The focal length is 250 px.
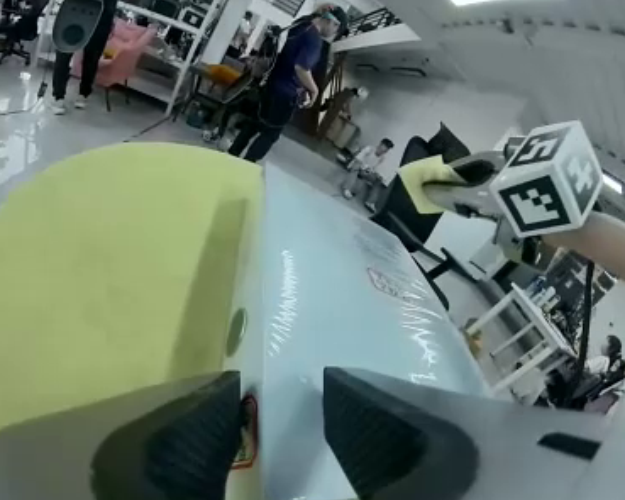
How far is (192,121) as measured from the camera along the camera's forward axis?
100.29 inches

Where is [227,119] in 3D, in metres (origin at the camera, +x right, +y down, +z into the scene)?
(-0.966, -1.547, 2.707)

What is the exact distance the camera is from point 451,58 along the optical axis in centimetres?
306.2

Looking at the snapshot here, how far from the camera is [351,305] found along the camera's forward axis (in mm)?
156

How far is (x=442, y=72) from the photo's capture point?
13.134 ft

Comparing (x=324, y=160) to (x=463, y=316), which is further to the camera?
(x=324, y=160)

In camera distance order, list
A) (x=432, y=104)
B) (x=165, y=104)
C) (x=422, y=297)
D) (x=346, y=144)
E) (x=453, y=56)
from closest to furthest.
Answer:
(x=422, y=297), (x=165, y=104), (x=453, y=56), (x=432, y=104), (x=346, y=144)

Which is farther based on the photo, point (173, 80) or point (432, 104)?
point (432, 104)

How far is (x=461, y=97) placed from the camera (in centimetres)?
367.3

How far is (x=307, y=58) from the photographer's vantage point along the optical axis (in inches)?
62.87

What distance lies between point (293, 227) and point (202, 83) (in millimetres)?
3462

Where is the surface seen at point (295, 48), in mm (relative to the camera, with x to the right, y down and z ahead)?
(-84, -1444, 1553)

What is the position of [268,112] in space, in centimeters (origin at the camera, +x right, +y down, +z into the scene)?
(-32.5, -108.0, 184.2)

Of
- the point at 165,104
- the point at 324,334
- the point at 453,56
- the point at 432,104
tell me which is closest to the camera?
the point at 324,334

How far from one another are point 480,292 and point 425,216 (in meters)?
4.166

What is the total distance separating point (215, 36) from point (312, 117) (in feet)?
10.843

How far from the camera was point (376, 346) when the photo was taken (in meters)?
0.147

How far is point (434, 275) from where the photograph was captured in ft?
4.879

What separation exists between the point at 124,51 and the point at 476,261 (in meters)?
5.988

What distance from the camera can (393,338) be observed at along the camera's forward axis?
6.26 inches

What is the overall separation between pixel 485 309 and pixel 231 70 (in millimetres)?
4940

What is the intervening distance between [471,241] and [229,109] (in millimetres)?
4203

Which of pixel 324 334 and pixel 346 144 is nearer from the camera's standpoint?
pixel 324 334
